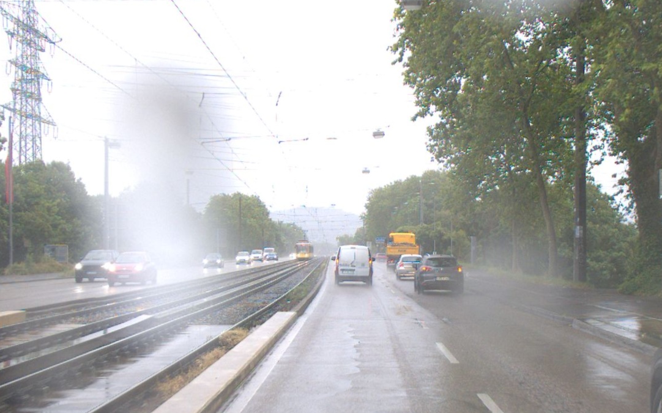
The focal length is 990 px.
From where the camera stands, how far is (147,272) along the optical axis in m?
46.5

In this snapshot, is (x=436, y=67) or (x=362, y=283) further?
(x=362, y=283)

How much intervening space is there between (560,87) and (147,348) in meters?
34.4

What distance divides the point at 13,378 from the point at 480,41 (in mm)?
16440

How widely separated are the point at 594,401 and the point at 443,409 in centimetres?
174

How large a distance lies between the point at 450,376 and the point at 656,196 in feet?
69.1

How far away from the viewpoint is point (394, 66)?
31.8 m

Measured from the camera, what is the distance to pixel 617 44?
23203 mm

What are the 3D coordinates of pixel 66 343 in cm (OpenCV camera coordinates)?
(-486, 242, 1844)

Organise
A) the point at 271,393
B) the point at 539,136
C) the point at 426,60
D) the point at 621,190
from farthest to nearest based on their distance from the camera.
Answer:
the point at 539,136
the point at 621,190
the point at 426,60
the point at 271,393

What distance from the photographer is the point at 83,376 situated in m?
13.5

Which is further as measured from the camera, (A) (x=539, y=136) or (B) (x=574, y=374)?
(A) (x=539, y=136)

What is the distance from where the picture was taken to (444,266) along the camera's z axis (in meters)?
35.8

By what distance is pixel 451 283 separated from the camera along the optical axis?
116ft

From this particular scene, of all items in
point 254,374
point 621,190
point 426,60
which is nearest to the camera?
point 254,374

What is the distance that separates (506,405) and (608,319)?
447 inches

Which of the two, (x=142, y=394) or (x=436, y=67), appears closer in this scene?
(x=142, y=394)

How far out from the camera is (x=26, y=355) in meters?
16.3

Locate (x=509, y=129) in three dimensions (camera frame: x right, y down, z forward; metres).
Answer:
(7.61, -3.12, 41.85)

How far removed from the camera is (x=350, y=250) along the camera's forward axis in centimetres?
4439

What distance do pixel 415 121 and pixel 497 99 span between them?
700cm

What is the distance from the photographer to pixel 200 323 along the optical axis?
2248 cm

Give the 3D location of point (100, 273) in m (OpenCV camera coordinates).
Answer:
(-12.04, 3.35, 52.39)
